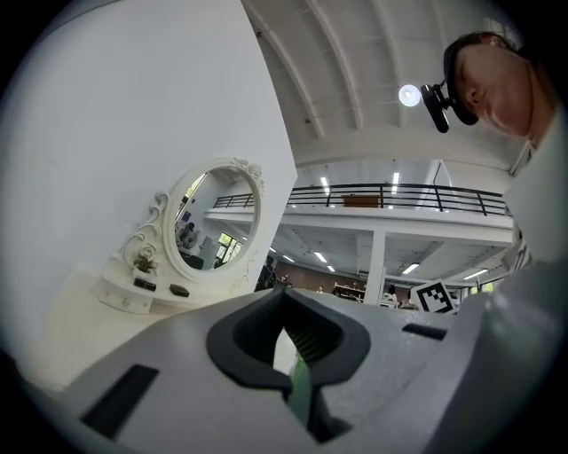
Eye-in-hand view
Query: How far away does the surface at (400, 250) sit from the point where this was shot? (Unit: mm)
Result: 3023 millimeters
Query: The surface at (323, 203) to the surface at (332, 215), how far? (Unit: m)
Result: 0.557 meters
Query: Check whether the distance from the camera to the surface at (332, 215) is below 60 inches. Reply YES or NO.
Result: NO
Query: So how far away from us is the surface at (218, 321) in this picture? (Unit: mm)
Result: 58 millimeters
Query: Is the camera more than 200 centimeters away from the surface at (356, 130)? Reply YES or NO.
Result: YES
